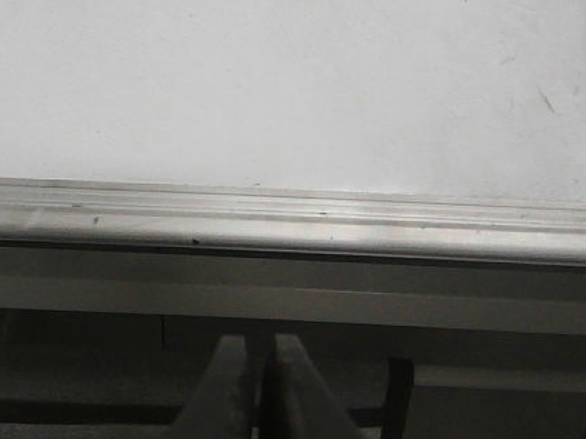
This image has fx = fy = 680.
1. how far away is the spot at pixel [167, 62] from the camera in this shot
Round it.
0.23 metres
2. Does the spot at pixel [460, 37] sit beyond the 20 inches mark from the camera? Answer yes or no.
no
